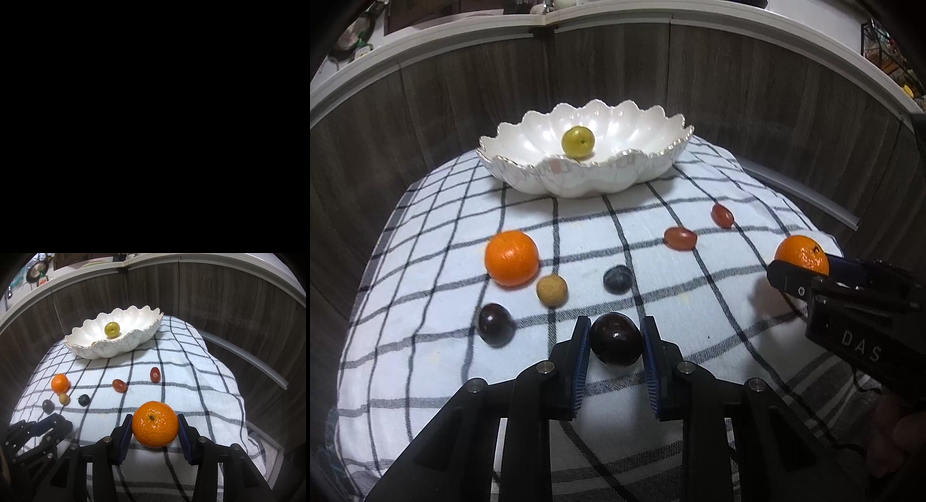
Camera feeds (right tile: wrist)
Distance, the dark plum at (615,339) to the small dusky blue fruit at (618,278)? No need to be exact. Reply in plain English.
=> The distance is about 3 inches.
The small tan round fruit at (552,290) width? No need to be exact. Reply in plain English.
=> About 1 inch.
Which is nearest the camera out of the small dusky blue fruit at (618,278) and the white scalloped bowl at (526,170)? Reply in plain English.
=> The closer one is the small dusky blue fruit.
Say how far the white scalloped bowl at (526,170) is from the small tan round fruit at (552,290). No need to be exact. Reply in plain English.
=> Approximately 5 inches.
In this image, is the small dusky blue fruit at (618,278) narrower than 0.38 inches?
=> no
Between the dark plum at (615,339) and the small tan round fruit at (552,290), which is nearer the lens? Reply in plain English.
=> Closer: the dark plum
